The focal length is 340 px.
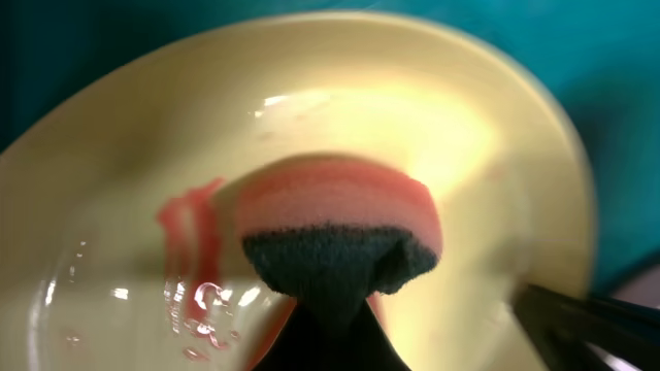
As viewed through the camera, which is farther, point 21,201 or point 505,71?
point 505,71

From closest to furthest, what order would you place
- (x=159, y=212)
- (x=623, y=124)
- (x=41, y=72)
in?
(x=41, y=72)
(x=159, y=212)
(x=623, y=124)

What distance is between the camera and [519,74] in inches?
4.21

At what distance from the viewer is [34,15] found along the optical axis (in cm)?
6.8

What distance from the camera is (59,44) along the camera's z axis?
70 millimetres

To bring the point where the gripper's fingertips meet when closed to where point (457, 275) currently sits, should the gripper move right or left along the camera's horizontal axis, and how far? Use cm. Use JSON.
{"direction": "right", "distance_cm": 4.9}

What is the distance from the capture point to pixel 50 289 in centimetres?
8.8

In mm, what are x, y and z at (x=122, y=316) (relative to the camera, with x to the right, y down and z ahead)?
(-61, 38, 97)

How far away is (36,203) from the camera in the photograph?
0.079m

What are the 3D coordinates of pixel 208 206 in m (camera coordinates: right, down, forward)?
(-0.034, 0.006, 0.094)

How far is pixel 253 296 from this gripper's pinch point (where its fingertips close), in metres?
0.025

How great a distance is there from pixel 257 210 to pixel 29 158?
0.170 ft

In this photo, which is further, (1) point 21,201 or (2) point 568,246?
(2) point 568,246

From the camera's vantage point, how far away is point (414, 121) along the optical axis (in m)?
0.100

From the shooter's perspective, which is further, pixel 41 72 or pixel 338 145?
pixel 338 145

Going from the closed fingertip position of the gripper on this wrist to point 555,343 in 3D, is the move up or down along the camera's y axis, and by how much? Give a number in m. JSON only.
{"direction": "down", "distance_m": 0.025}

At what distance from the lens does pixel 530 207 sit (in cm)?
12.7

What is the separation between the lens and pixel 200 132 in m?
0.085

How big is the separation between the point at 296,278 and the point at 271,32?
0.059m

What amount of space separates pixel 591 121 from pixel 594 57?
0.077 ft

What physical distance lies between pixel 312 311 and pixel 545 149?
0.102 m

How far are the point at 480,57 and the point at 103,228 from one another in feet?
0.383

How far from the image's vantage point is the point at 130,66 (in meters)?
0.075

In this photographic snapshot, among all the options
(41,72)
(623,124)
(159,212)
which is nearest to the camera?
(41,72)

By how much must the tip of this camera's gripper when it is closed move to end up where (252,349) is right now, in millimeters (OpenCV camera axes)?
(-25, 20, 14)

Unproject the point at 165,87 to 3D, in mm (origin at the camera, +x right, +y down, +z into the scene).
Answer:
(-39, -23, 78)
